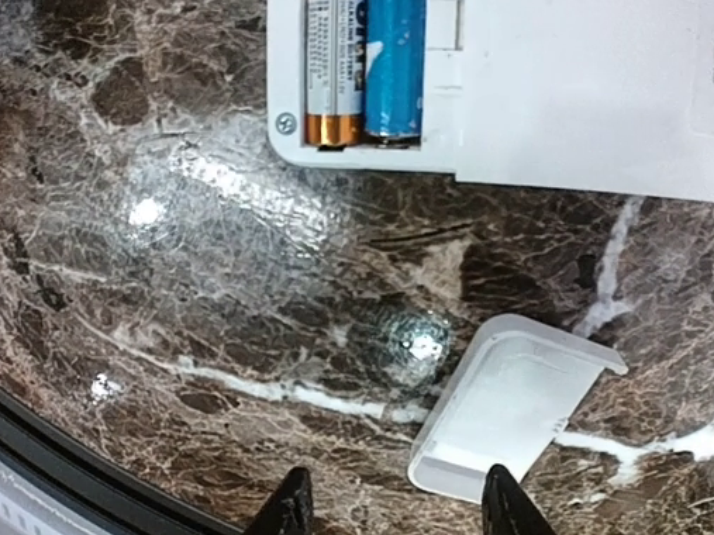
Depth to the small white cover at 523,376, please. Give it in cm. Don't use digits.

Eleven centimetres

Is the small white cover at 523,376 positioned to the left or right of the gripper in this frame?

Right

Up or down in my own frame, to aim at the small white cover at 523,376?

Up

